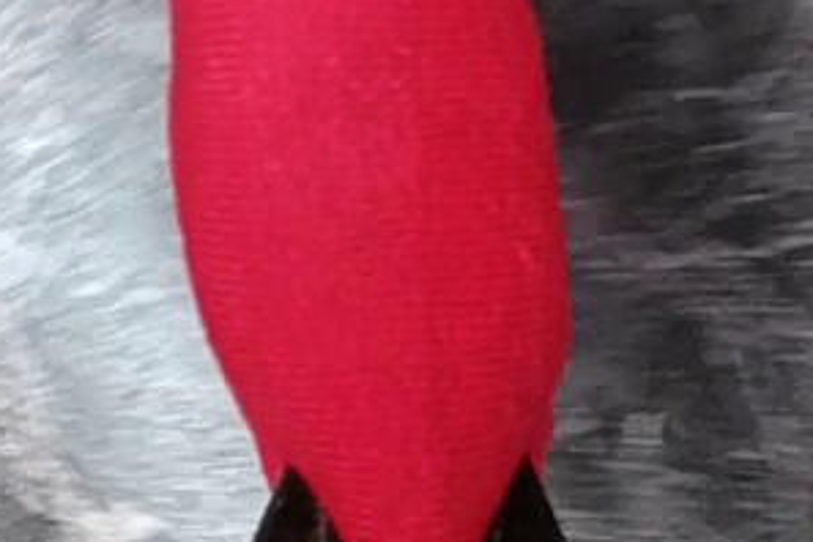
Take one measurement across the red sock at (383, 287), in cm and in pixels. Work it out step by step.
Real span ≈ 2.8 cm
Opposite edges: (203, 311), (564, 264)
Span in pixels = √((564 − 203)² + (311 − 264)²) = 364 px
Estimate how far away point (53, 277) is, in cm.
15.0
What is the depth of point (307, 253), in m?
0.07
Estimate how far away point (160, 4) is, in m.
0.14
